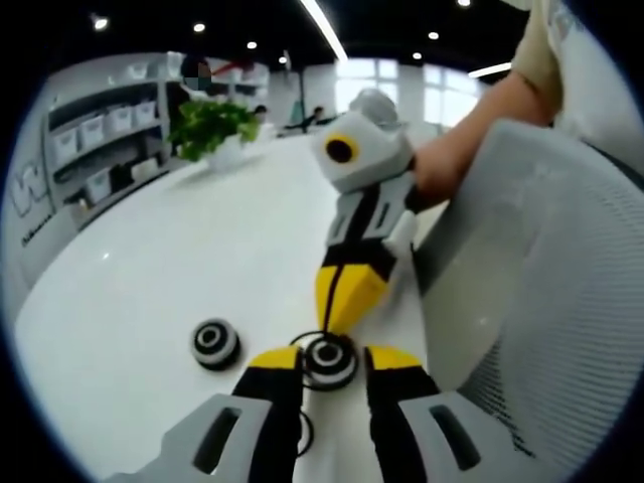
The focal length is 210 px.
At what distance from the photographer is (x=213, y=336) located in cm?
13.7

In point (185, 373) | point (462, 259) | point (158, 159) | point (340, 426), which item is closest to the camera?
point (340, 426)

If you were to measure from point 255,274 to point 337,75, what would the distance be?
532.4 cm

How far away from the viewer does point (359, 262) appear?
14.2cm

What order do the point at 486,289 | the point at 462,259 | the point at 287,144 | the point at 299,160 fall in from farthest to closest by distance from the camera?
the point at 287,144 > the point at 299,160 > the point at 462,259 > the point at 486,289

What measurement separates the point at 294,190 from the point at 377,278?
348mm

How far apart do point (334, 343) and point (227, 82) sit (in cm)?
366.6

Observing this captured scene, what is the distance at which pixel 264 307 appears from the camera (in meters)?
0.188

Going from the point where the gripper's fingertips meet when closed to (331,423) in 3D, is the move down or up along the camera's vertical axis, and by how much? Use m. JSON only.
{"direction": "down", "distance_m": 0.055}

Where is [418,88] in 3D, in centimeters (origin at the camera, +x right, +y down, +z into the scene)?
(204.5, -368.1, 363.1)

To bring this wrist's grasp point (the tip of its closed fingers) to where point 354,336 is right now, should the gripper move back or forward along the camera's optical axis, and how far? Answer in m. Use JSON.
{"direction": "forward", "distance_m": 0.045}

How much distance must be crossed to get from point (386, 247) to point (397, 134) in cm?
9.5

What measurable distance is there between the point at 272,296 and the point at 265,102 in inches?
186.91

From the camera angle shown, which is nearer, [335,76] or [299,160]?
[299,160]

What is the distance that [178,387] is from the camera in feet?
0.364

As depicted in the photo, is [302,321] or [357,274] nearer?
[357,274]

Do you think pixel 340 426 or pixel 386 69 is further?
pixel 386 69

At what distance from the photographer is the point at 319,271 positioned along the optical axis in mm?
166

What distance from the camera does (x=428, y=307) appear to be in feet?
0.697

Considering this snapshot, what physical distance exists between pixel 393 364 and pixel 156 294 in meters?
0.267

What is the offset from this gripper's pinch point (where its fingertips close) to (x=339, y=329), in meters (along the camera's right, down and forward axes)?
(0.003, -0.006, 0.014)

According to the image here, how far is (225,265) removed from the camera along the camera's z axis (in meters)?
0.241

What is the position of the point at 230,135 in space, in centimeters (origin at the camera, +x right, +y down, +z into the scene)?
(-35.7, -40.3, 63.8)

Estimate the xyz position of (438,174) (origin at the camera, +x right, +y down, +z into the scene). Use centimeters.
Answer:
(11.0, -7.4, 18.9)

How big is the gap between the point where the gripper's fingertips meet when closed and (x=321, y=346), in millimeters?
21

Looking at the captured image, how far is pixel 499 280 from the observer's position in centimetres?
13.8

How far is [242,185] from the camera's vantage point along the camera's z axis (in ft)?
1.649
